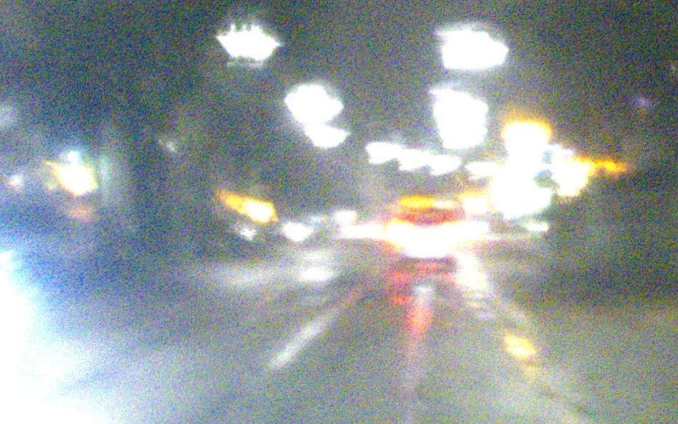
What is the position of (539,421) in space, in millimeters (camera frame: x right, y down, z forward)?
(1455, 1517, 17855)

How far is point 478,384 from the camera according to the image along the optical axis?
21.5 m

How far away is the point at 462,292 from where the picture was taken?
74547 millimetres

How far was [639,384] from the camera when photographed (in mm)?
22050

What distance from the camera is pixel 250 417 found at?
59.8 ft

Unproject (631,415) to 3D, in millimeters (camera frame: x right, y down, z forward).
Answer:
(2170, 1503, 18187)

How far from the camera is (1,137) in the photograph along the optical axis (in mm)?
46653

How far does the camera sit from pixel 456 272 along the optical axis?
74.5 m

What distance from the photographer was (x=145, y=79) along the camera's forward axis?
71662 mm

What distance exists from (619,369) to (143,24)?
47.7 m

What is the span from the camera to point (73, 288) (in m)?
46.8

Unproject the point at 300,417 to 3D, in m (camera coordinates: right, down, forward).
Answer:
(-0.29, 1.53, 18.41)

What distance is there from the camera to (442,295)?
74.6 meters
